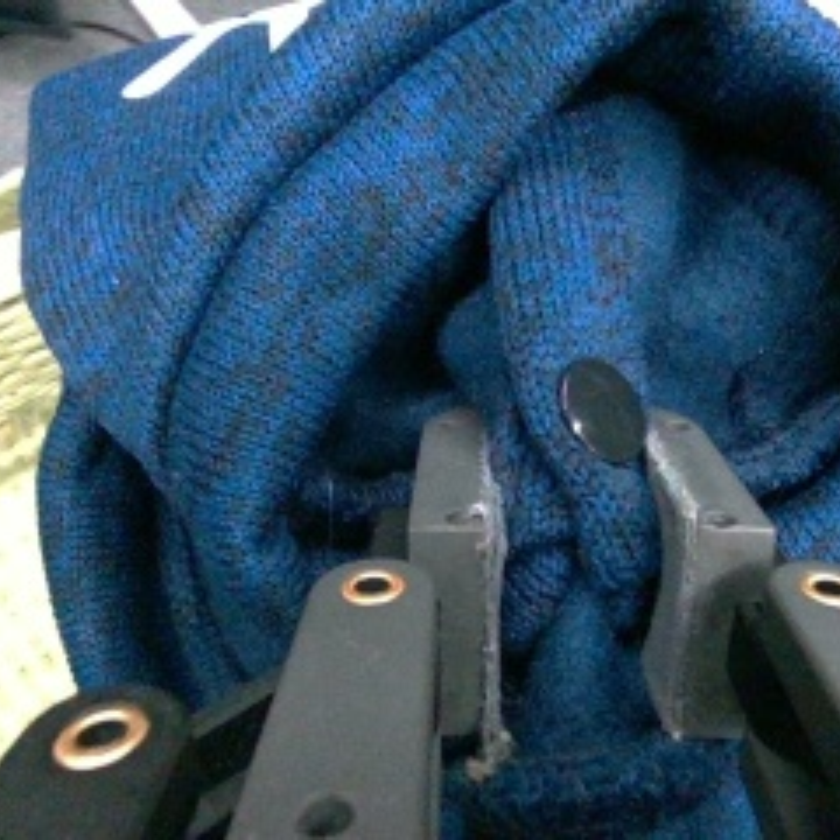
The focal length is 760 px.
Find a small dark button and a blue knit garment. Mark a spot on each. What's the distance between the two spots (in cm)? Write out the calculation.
Small dark button: pixel (600, 407), depth ≈ 9.3 cm
Blue knit garment: pixel (488, 190), depth ≈ 9.2 cm
Difference across the image ≈ 3.0 cm
Depth difference = 9.3 - 9.2 = 0.1 cm
Distance = √(difference across the image² + depth difference²) = √(3.0² + 0.1²) = 3.0 cm
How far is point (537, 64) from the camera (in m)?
0.087
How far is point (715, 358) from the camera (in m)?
0.116
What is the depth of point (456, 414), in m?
0.109
